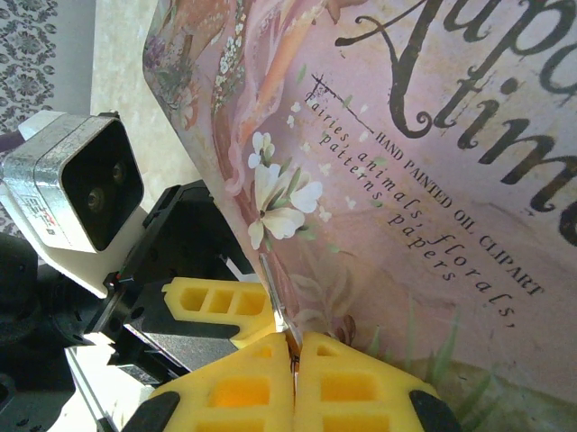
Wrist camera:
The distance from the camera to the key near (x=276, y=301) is 105 millimeters.
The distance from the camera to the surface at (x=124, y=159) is 151 millimeters.
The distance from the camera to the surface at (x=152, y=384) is 164 millimeters.
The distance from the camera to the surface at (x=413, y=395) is 62 millimeters.
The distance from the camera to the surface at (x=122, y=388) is 433 millimeters.
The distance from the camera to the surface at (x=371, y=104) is 82 millimeters.
